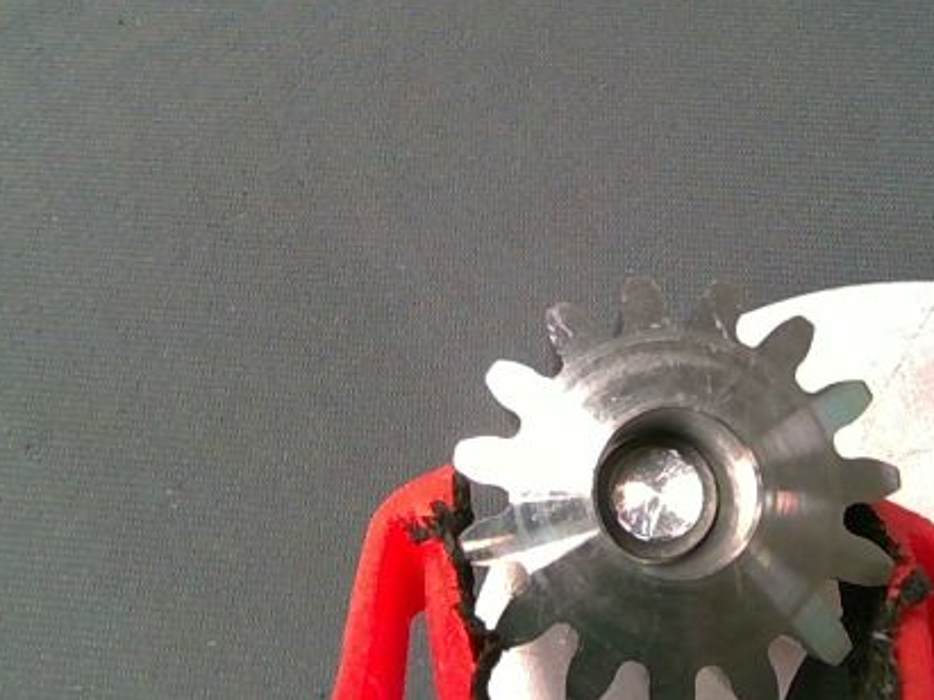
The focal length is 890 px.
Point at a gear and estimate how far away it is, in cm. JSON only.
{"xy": [676, 478], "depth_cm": 8.1}
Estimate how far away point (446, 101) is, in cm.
15.5
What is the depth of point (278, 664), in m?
0.125
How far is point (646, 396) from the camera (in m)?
0.081
